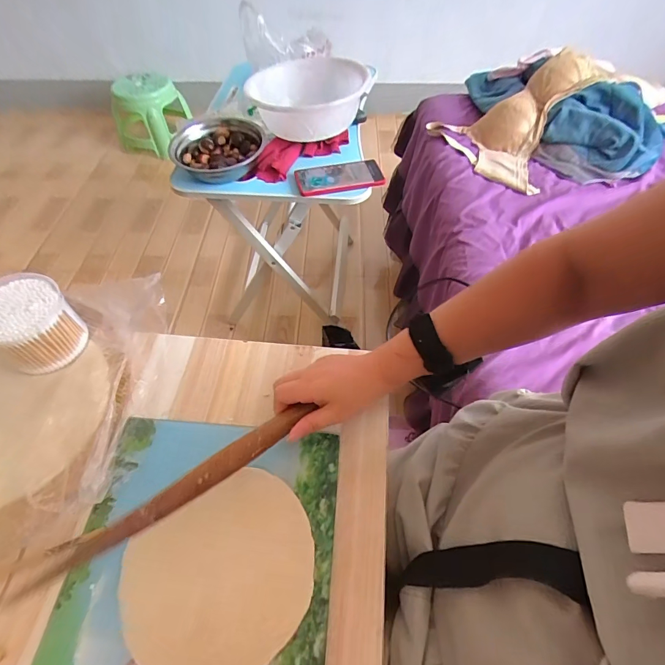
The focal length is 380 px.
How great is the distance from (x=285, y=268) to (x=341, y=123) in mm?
372

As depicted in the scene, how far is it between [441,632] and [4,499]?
424 mm

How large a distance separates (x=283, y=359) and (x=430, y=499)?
23.6 cm

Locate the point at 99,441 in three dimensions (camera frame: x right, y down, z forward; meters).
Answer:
(-0.216, 0.101, 0.357)

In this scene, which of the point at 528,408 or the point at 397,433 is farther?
the point at 397,433

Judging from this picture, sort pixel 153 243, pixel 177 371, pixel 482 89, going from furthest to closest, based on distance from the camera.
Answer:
pixel 153 243 → pixel 482 89 → pixel 177 371

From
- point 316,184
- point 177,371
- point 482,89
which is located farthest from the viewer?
point 482,89

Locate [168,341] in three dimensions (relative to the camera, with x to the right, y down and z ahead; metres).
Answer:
(-0.217, 0.012, 0.508)

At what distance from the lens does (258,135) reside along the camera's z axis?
78.6cm

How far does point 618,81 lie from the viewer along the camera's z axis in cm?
78.5

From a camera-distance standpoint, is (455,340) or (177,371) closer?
(455,340)

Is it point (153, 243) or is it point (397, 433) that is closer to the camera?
point (397, 433)

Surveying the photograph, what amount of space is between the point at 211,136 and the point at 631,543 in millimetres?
883

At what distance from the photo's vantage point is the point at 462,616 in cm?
30.1

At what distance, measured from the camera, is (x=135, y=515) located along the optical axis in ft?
1.07

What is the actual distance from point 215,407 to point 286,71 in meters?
0.72

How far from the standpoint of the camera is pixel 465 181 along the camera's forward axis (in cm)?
79.7

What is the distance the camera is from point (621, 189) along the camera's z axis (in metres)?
0.74

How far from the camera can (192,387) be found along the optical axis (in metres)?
0.47

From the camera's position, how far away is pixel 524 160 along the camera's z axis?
83.3cm

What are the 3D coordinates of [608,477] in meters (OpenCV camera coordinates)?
(0.162, 0.085, 0.226)

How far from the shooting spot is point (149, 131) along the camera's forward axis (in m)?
1.76

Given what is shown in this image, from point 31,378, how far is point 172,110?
1876 millimetres
